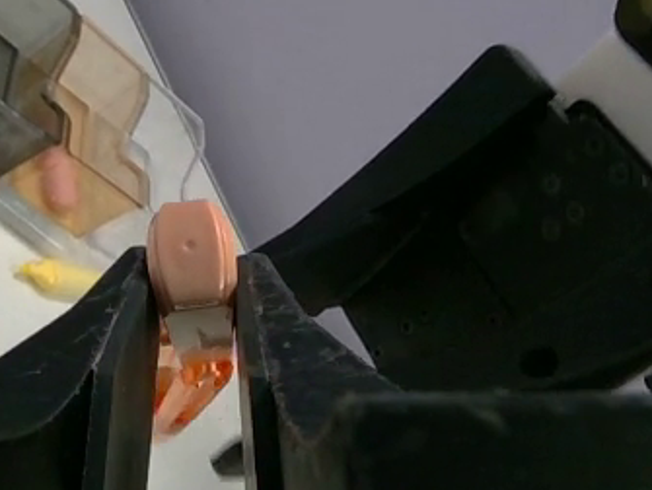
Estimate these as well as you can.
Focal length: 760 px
The offset in depth of pixel (x=403, y=292) relative to pixel (x=602, y=282) is 0.032 meters.
Measured from the camera, pixel (x=236, y=78) is 0.851 meters away.
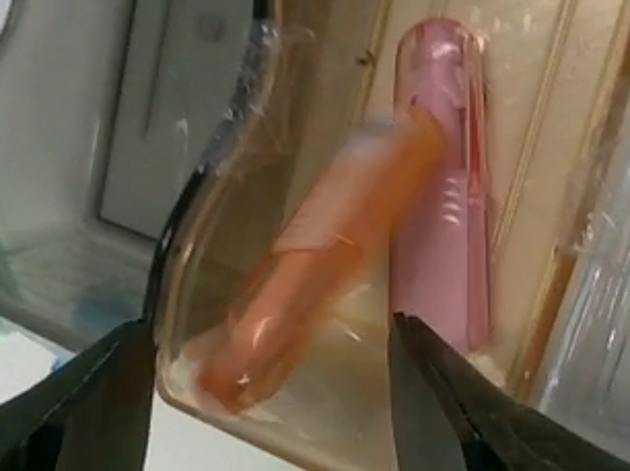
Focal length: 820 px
Measured from the camera, pixel (x=460, y=387) is 0.107 meters away.
